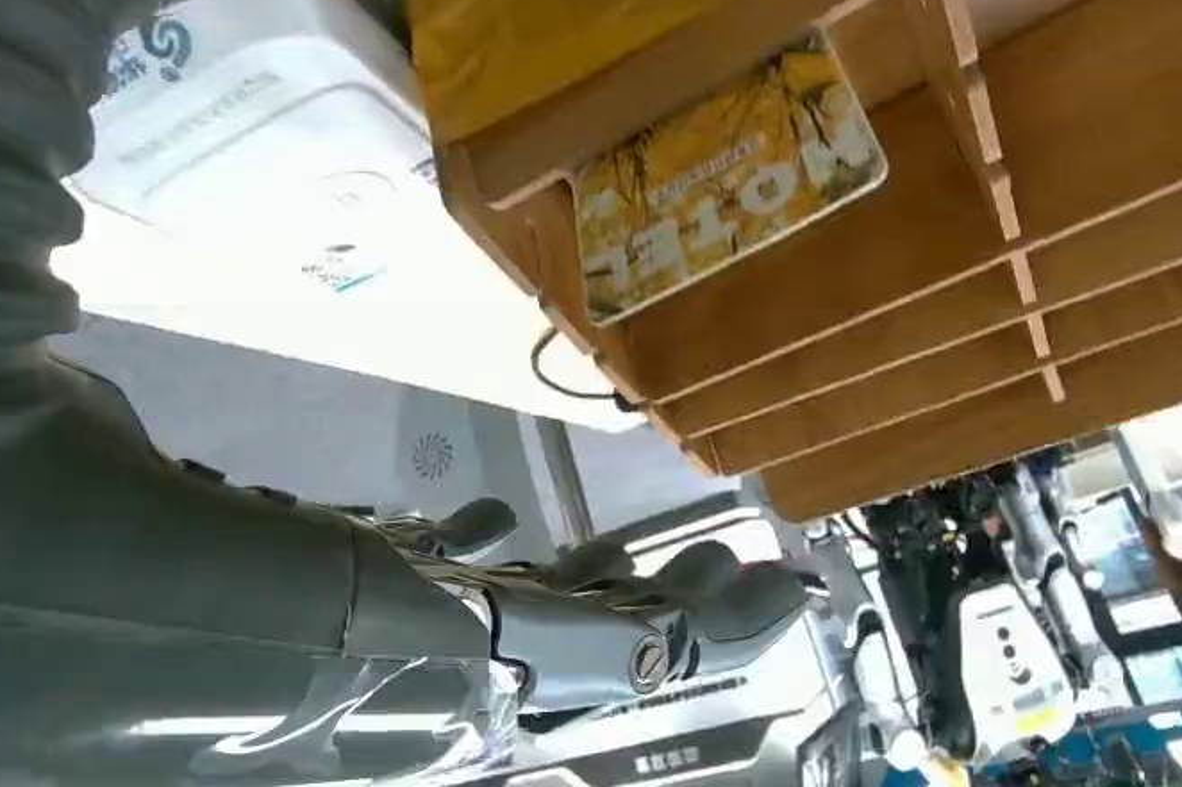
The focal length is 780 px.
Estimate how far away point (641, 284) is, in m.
0.132
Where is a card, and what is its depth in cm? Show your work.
Location: (727, 181)
Edge pixels: (578, 254), (860, 103)
Size in pixels = √((860 − 578)² + (254 − 103)²) = 320 px
True size ≈ 5.5 cm
Distance from the camera = focal length × true size / size in pixels = 780 × 5.5 / 320 = 13.4 cm
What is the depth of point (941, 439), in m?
0.247
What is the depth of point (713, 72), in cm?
14.2
